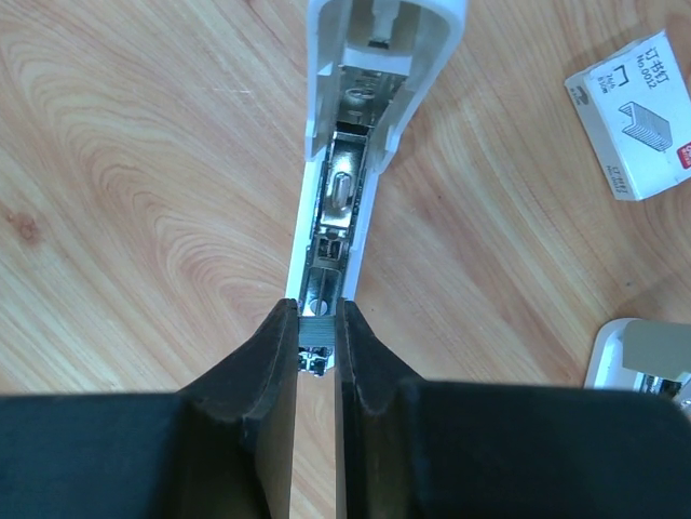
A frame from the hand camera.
Estimate the camera's range to the white stapler at column 383, row 42.
8.3 centimetres.
